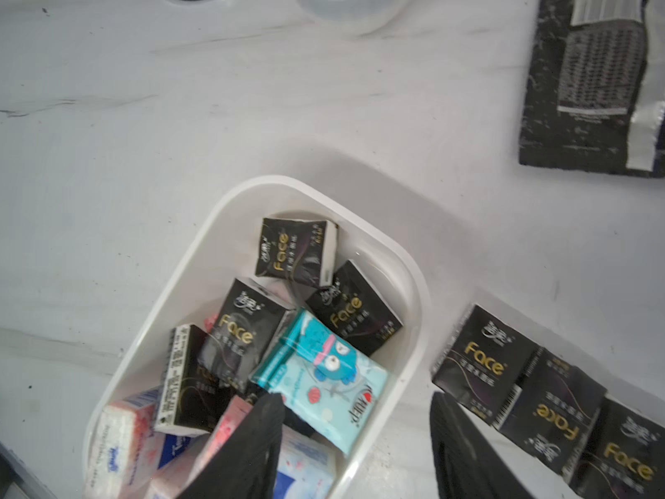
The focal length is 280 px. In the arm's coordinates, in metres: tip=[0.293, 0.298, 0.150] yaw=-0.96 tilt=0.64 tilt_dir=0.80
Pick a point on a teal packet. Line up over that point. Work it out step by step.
Teal packet: pixel (322, 371)
Spot straight below the gripper: (380, 352)
Error right in the image: about -0.034 m
Error up in the image: about -0.008 m
Image right, in the arm's axes = (cos(yaw), sin(yaw)) = (cos(-0.96), sin(-0.96)) = (0.574, -0.819)
Image up, in the arm's axes = (-sin(yaw), cos(yaw)) = (0.819, 0.574)
Move = error right * image right + error up * image up = -0.034 * (0.574, -0.819) + (-0.008) * (0.819, 0.574) = (-0.026, 0.023) m
Target = tip + move = (0.293, 0.298) + (-0.026, 0.023) = (0.267, 0.321) m
Length of the move = sqrt((-0.026)^2 + 0.023^2) = 0.035 m
Lined up before moving (within 0.02 m)? 0.035 >= 0.02, so no
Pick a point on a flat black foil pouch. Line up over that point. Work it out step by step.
Flat black foil pouch: pixel (642, 86)
Spot straight below the gripper: (380, 352)
Error right in the image: about 0.194 m
Error up in the image: about 0.181 m
Image right, in the arm's axes = (cos(yaw), sin(yaw)) = (cos(-0.96), sin(-0.96)) = (0.574, -0.819)
Image up, in the arm's axes = (-sin(yaw), cos(yaw)) = (0.819, 0.574)
Move = error right * image right + error up * image up = 0.194 * (0.574, -0.819) + 0.181 * (0.819, 0.574) = (0.260, -0.055) m
Target = tip + move = (0.293, 0.298) + (0.260, -0.055) = (0.553, 0.243) m
Length of the move = sqrt(0.260^2 + (-0.055)^2) = 0.266 m
Lined up before moving (within 0.02 m)? 0.266 >= 0.02, so no
